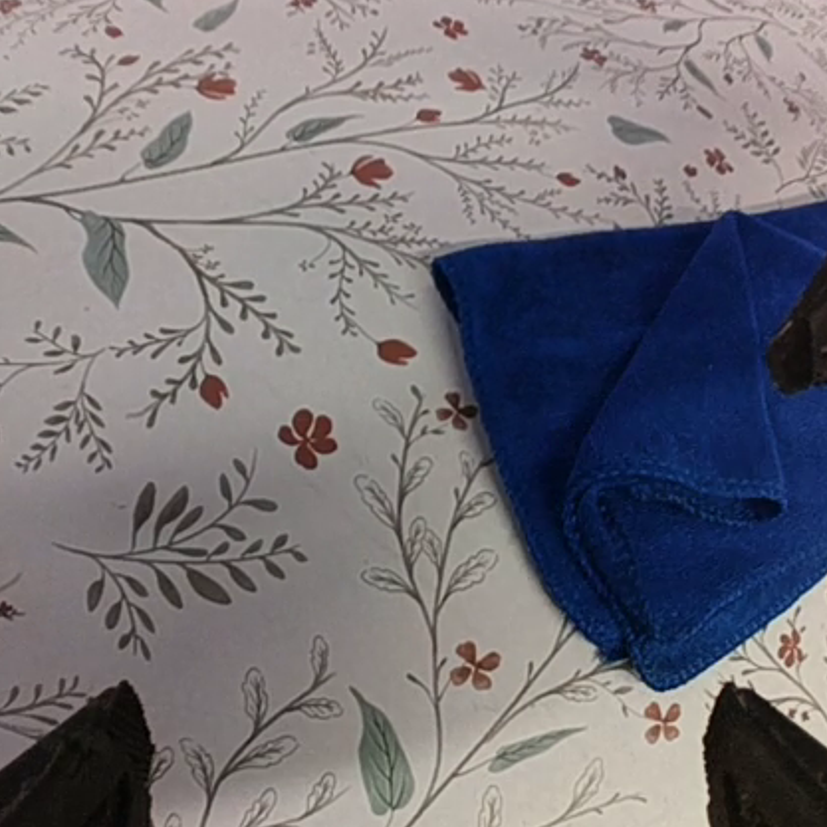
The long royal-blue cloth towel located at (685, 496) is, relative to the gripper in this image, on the right.
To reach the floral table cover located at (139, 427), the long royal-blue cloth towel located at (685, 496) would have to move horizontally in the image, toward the left.
